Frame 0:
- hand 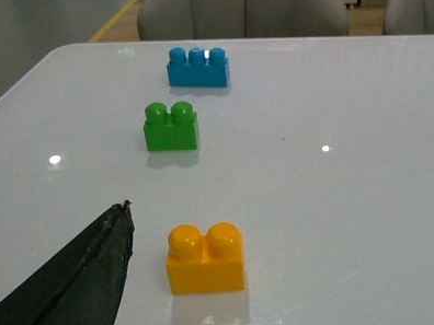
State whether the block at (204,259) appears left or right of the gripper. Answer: left
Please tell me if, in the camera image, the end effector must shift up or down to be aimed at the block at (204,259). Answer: down
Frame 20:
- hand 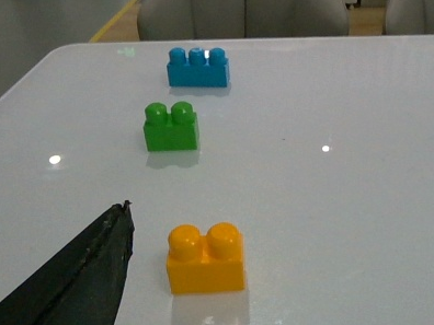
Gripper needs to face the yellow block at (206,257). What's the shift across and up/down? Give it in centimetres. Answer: left by 5.1, down by 21.7
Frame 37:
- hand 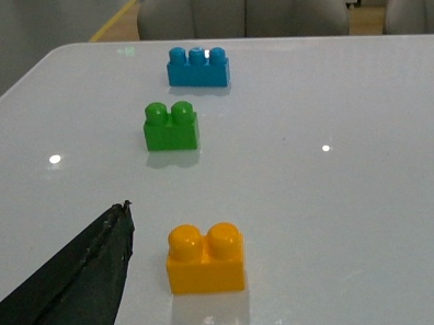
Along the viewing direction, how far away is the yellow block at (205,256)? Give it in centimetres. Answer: 35.7
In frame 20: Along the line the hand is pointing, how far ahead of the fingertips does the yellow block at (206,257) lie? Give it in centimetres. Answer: 16.9
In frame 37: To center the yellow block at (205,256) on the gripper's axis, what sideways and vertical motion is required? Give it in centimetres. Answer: left by 5.2, down by 21.6
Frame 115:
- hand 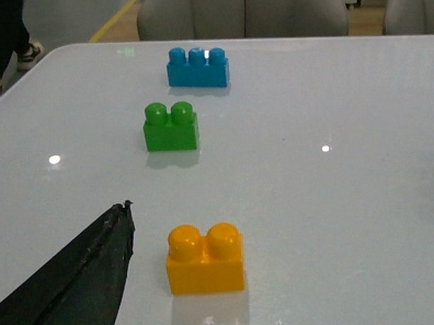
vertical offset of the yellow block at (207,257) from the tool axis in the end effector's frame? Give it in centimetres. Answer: down by 21.8
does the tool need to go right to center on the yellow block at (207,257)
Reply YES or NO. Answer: NO
